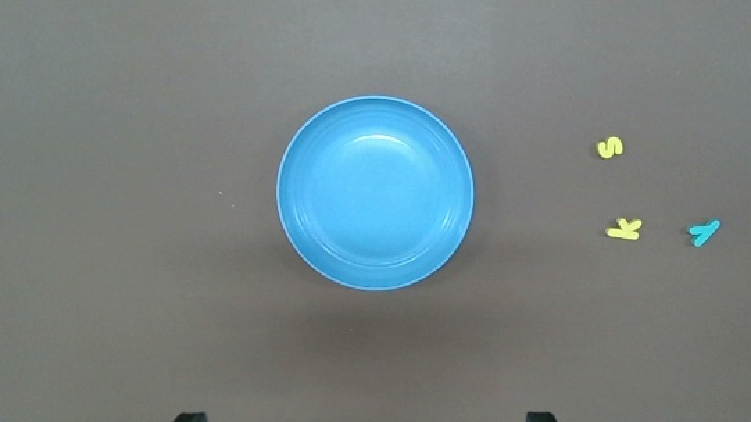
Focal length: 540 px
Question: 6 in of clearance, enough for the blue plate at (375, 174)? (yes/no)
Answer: no

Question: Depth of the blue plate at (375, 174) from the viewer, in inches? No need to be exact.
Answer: about 22 in

